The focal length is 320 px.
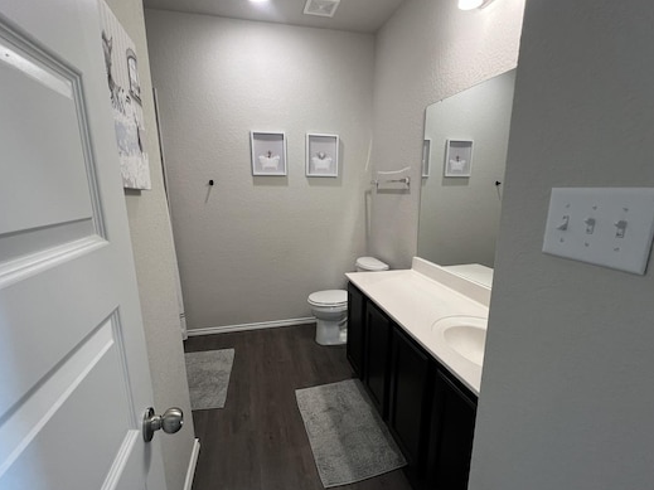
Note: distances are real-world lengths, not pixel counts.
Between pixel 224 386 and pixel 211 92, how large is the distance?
2300 millimetres

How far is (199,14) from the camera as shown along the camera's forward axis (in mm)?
2537

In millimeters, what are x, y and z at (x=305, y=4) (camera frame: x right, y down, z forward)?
(-155, -1747, 2402)

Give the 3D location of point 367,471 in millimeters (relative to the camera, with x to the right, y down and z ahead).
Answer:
(204, 1149, 1533)

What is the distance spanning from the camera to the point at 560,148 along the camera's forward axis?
58 cm

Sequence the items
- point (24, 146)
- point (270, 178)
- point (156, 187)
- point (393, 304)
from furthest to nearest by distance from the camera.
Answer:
point (270, 178)
point (393, 304)
point (156, 187)
point (24, 146)

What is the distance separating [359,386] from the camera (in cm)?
222

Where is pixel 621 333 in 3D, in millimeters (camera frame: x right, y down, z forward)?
(471, 142, 492)

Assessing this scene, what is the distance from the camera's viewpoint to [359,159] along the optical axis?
3038 millimetres

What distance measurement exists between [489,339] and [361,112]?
2621 millimetres

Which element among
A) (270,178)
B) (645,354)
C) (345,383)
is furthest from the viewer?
(270,178)

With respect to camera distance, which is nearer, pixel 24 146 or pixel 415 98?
pixel 24 146

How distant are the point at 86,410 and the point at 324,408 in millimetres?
1754

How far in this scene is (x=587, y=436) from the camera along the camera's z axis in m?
0.54

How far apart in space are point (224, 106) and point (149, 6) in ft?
2.64

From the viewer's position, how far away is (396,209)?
2591 mm

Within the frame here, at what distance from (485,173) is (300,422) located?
1.78m

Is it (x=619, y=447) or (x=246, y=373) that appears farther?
(x=246, y=373)

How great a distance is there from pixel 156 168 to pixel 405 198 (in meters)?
1.71

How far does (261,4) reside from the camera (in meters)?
2.41

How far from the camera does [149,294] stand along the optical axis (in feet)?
3.63

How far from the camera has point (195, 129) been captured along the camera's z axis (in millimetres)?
2663
